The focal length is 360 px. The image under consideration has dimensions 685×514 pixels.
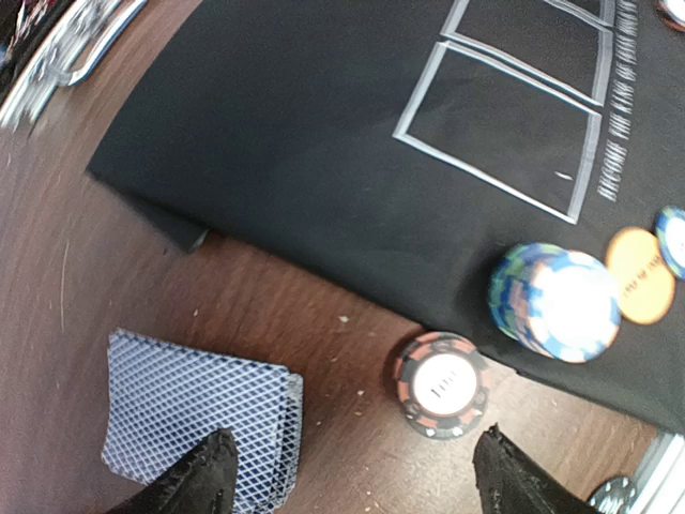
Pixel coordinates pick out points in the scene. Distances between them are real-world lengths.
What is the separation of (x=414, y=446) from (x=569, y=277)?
101mm

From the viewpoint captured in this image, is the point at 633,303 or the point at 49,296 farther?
the point at 49,296

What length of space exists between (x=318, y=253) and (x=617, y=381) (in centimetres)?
15.8

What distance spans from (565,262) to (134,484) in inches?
9.75

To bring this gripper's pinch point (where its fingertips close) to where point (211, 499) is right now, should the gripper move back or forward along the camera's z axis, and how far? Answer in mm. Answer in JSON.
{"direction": "back", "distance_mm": 17}

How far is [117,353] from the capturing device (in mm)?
136

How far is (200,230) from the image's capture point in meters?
0.158

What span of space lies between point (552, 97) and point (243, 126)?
0.535 feet

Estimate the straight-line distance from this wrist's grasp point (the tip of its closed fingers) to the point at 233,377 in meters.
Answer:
0.061

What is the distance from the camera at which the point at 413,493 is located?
15.0cm

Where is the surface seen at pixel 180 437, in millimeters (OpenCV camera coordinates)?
(-73, 72, 129)

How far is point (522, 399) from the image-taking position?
0.150 m

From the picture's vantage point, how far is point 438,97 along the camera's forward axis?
162 mm

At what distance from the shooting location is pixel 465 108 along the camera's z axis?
16.2 centimetres

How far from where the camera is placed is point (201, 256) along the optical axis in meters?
0.167

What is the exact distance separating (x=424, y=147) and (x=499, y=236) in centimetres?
5.4

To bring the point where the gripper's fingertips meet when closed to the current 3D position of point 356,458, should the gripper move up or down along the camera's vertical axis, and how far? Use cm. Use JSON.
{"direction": "down", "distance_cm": 3.8}

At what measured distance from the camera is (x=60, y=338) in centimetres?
17.1

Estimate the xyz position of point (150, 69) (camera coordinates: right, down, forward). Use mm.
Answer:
(-118, -116, 166)

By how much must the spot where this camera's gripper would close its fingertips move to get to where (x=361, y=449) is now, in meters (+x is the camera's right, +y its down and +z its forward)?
(0.003, 0.033, 0.060)

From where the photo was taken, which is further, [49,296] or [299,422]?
[49,296]

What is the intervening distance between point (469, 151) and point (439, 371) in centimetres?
10.1

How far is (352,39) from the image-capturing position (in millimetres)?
168

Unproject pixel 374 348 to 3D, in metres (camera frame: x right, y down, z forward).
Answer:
(0.009, 0.036, 0.158)
